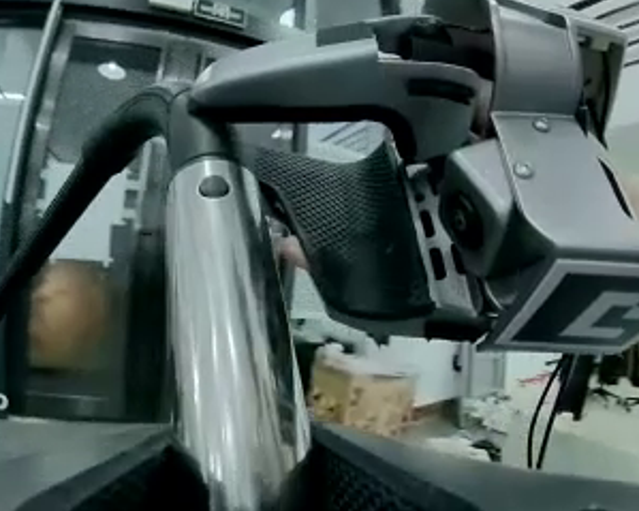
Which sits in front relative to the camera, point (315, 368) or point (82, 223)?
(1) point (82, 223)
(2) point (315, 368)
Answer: (1)
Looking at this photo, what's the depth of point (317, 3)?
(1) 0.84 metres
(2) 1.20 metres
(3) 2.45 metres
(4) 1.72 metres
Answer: (3)
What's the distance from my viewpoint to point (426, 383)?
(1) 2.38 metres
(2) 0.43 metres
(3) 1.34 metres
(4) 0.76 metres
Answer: (1)
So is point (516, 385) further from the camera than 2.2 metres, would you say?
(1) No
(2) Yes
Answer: (2)
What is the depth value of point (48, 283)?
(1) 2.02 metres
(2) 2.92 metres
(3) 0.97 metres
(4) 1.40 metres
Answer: (4)
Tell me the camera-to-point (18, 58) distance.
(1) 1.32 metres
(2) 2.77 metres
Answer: (1)
